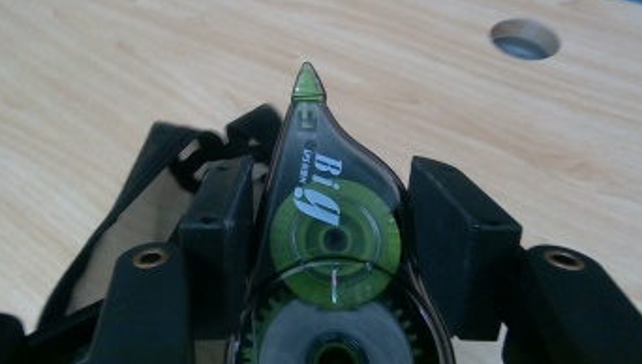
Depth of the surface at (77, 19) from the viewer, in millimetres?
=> About 346 mm
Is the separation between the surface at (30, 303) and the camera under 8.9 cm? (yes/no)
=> No
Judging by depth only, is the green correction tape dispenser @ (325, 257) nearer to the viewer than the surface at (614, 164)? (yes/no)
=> Yes
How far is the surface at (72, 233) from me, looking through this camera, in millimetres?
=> About 230 mm
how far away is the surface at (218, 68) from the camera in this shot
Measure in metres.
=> About 0.307 m
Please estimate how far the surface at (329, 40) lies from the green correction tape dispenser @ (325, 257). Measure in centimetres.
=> About 27.7 cm
